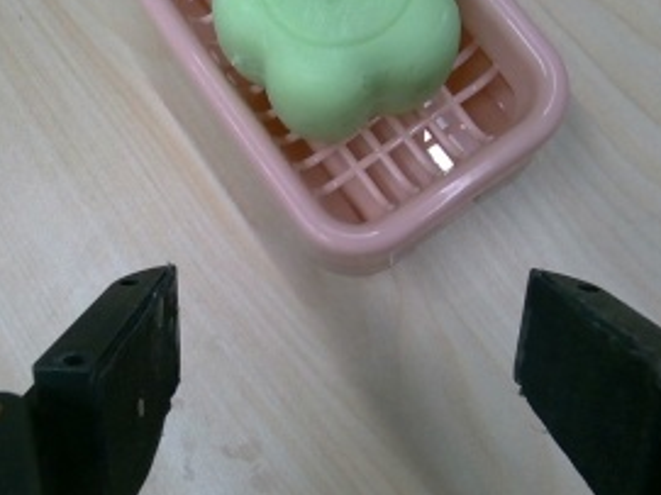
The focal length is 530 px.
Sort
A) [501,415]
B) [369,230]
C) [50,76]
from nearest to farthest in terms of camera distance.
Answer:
[369,230], [501,415], [50,76]

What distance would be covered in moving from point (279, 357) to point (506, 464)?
0.250 feet

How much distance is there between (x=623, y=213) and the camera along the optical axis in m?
0.173

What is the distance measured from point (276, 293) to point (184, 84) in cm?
8.1

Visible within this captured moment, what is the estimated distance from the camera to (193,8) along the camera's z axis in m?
0.159

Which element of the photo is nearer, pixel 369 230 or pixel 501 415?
pixel 369 230

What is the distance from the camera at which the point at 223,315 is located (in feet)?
0.561

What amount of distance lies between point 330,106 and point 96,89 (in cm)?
10.1

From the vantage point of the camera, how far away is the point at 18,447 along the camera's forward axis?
0.056 m

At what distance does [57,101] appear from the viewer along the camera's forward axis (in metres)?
0.185

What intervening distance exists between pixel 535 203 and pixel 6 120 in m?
0.185

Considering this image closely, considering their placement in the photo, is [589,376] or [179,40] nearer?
[589,376]

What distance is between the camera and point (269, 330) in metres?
0.170

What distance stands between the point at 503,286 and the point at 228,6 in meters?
0.115

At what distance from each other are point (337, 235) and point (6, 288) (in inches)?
4.70

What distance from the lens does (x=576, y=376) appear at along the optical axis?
83 mm

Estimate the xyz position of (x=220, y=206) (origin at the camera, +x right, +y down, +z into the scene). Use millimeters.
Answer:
(-37, -14, 177)

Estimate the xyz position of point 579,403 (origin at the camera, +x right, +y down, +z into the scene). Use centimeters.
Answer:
(3.8, 2.4, 8.2)

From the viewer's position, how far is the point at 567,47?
0.182 meters

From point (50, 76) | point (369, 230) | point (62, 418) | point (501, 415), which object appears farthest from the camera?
point (50, 76)

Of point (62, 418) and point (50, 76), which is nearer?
point (62, 418)

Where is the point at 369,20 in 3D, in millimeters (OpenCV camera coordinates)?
(9, -54, 129)

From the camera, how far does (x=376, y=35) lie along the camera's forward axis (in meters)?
0.129
